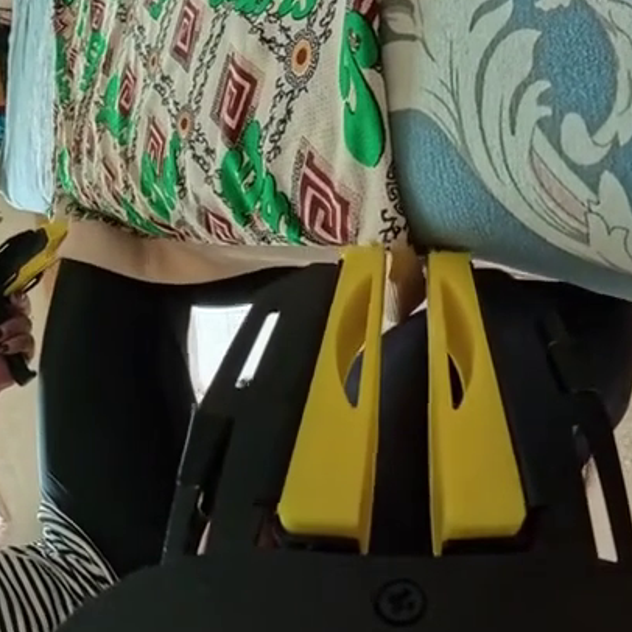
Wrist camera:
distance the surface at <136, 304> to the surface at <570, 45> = 47.8 centimeters
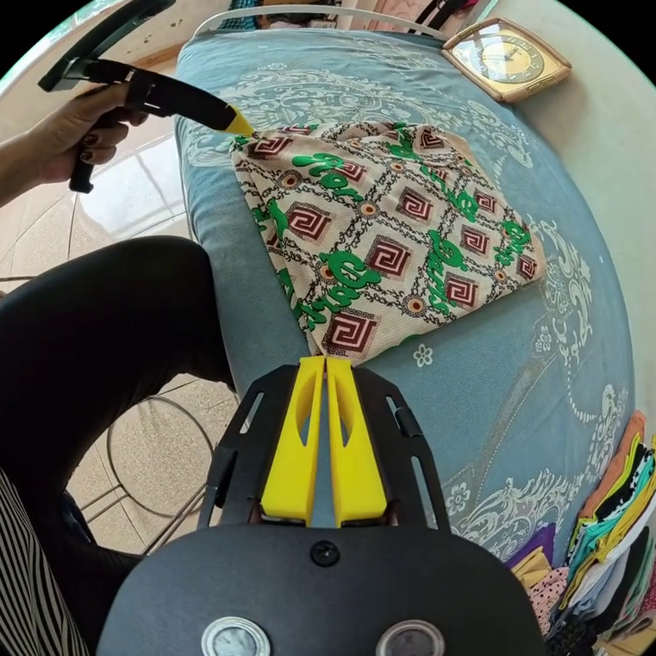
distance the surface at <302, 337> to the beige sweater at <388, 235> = 15.5 centimeters
